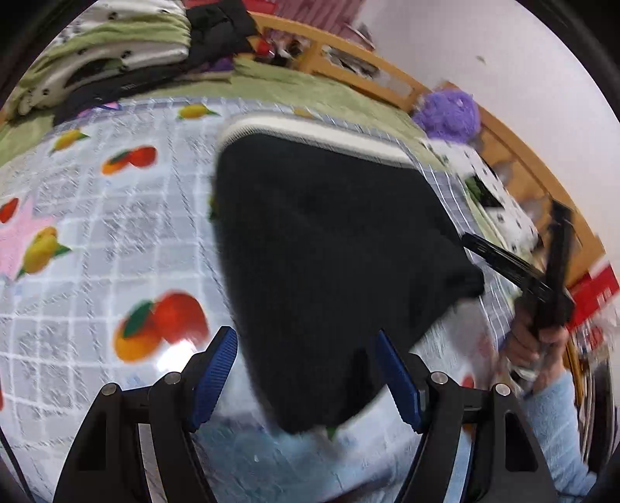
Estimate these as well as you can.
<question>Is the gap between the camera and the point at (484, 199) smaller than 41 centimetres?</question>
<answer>No.</answer>
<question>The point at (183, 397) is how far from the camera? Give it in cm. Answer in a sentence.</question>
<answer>The point at (183, 397) lies at roughly 6.4 centimetres from the camera.</answer>
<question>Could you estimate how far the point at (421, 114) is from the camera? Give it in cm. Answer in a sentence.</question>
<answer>The point at (421, 114) has a depth from the camera of 102.7 centimetres.</answer>
